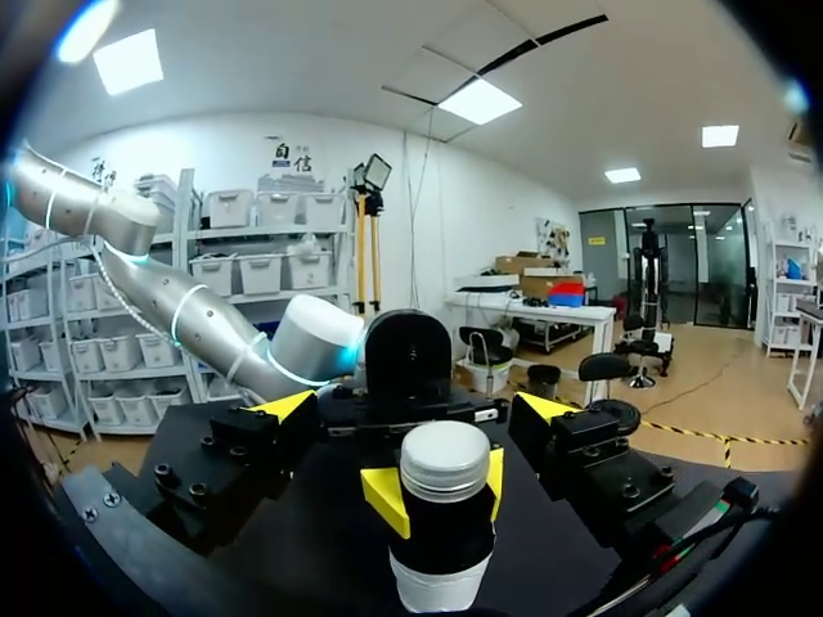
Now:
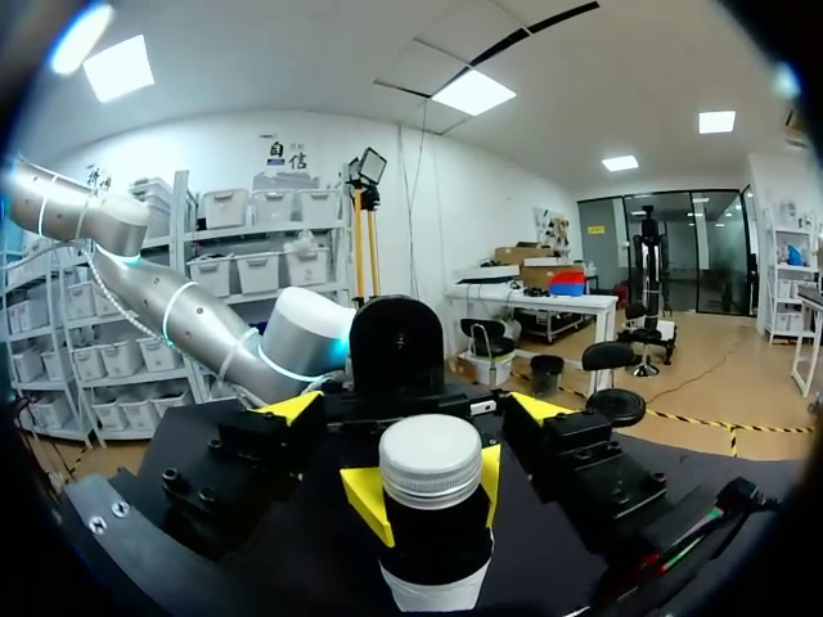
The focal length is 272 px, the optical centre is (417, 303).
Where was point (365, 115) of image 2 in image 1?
[372, 120]
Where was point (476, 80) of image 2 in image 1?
[483, 89]
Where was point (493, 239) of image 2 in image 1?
[494, 248]
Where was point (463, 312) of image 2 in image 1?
[462, 320]
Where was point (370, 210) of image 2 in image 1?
[374, 215]
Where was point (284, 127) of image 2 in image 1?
[289, 129]
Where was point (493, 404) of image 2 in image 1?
[495, 412]
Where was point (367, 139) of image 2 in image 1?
[371, 144]
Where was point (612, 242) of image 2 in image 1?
[612, 253]
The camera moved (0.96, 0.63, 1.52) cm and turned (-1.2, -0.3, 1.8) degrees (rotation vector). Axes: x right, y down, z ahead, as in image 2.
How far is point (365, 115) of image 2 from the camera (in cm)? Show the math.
Match in image 1: (372, 120)
Lens distortion: too large to triangulate
Depth by eye ≈ 217.6 cm
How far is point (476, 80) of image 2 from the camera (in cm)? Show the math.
Match in image 1: (483, 89)
Lens distortion: too large to triangulate
Depth by eye ≈ 161.0 cm
